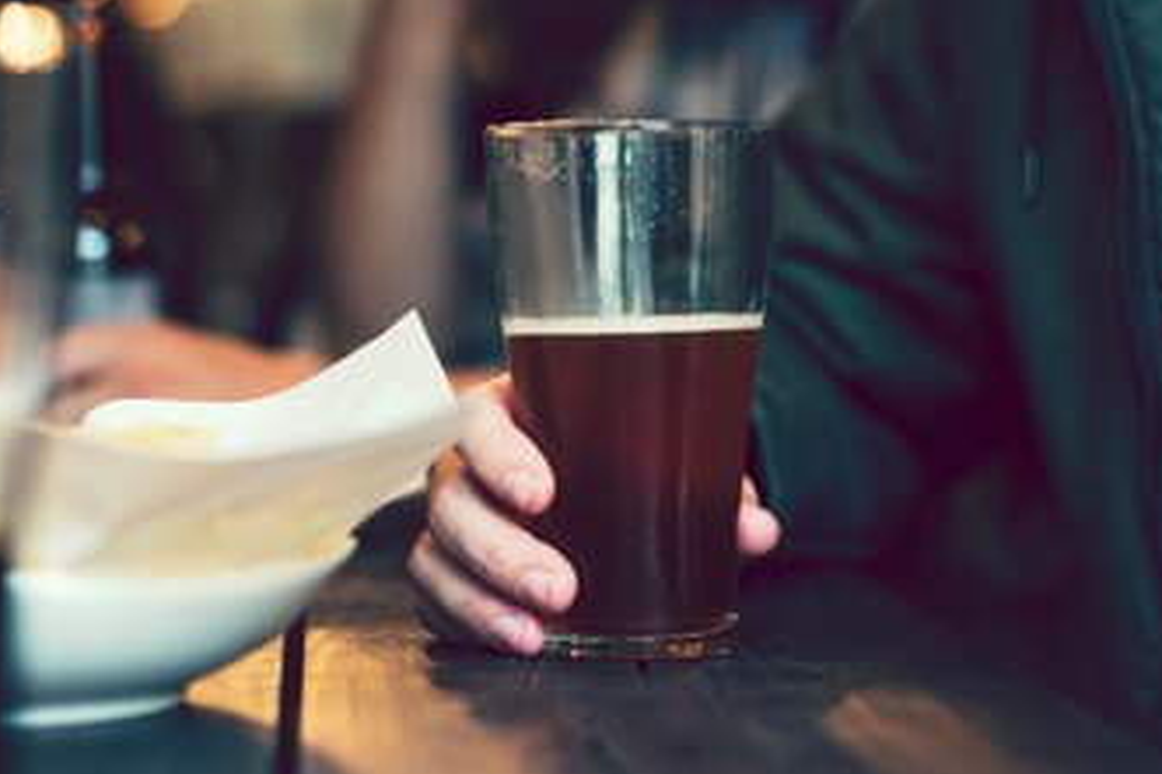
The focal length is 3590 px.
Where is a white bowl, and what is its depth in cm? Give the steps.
Position in the image: (141, 635)
Opposite edges: (8, 674), (351, 551)
Size in the image = √((351 - 8)² + (674 - 551)²) = 364 px
Physical size ≈ 8.5 cm
Depth = focal length × physical size / size in the image = 3590 × 8.5 / 364 = 83.8 cm
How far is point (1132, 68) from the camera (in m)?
1.218
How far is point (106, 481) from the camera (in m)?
0.815
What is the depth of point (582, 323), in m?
0.965
